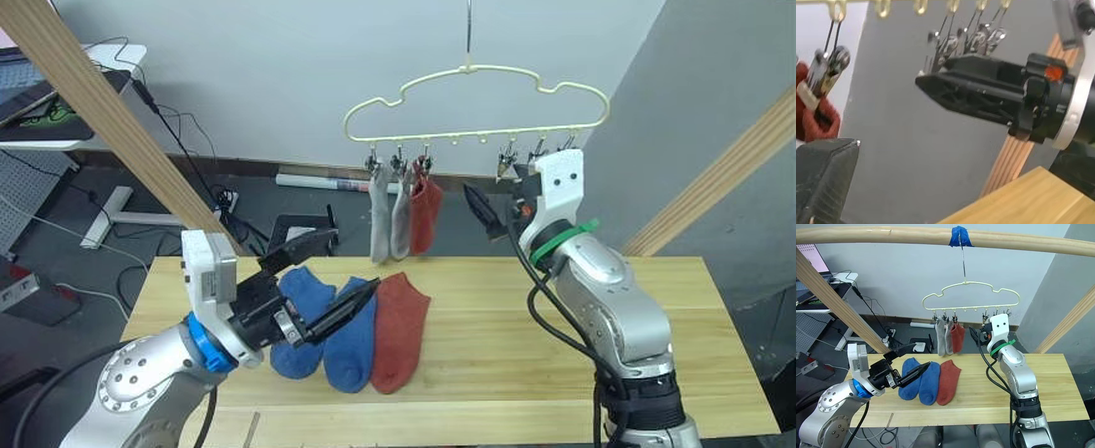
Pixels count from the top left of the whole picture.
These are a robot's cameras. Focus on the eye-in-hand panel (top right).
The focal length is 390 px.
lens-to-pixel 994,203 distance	0.57 meters
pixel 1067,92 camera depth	0.27 meters
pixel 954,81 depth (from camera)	0.28 meters
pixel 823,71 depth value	0.23 meters
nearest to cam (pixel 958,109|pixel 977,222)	pixel 958,109
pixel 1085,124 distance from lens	0.27 meters
